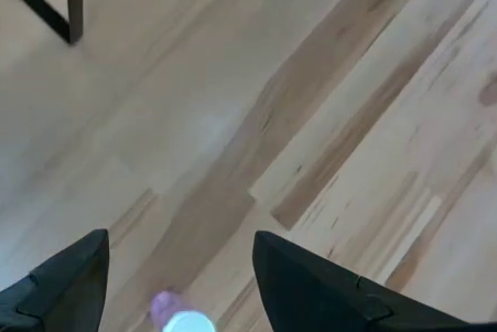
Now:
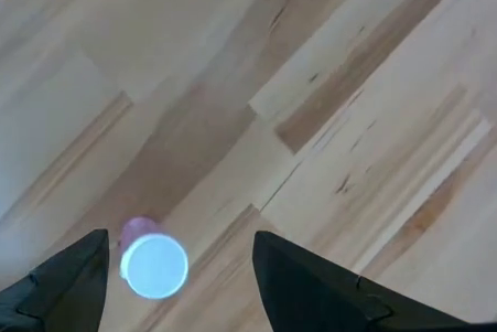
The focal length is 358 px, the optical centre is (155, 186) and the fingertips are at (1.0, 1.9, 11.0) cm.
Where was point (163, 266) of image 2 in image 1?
out of view
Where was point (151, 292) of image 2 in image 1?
out of view
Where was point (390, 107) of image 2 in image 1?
[361, 190]
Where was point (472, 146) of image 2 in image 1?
[428, 218]
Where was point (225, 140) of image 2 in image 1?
[232, 222]
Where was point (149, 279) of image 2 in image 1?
out of view
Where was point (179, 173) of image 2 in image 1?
[196, 251]
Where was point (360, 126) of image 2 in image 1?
[338, 206]
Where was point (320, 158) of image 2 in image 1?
[309, 233]
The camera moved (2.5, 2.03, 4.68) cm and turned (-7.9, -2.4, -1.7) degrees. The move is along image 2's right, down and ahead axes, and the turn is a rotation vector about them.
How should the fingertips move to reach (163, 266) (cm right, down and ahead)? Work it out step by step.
In image 1: out of view, so can't triangulate
Estimated depth: about 16.3 cm
Right of the camera = (x - centre x) * depth / focal length = (163 - 155) * 16.3 / 358 = 0.4 cm
Down from the camera = (y - centre y) * depth / focal length = (266 - 186) * 16.3 / 358 = 3.6 cm
From the fingertips = (right, down, depth) - fingertips = (0.4, 3.6, 16.3) - (1.0, 1.9, 11.0) = (-0.6, 1.7, 5.3) cm
Would the fingertips close on that exact spot? no
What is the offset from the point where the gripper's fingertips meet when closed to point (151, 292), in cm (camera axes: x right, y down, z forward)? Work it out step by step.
In image 1: out of view, so can't triangulate
Estimated depth: about 16.4 cm
Right of the camera = (x - centre x) * depth / focal length = (151 - 155) * 16.4 / 358 = -0.2 cm
Down from the camera = (y - centre y) * depth / focal length = (292 - 186) * 16.4 / 358 = 4.9 cm
From the fingertips = (right, down, depth) - fingertips = (-0.2, 4.9, 16.4) - (1.0, 1.9, 11.0) = (-1.2, 3.0, 5.4) cm
Would the fingertips close on that exact spot? no
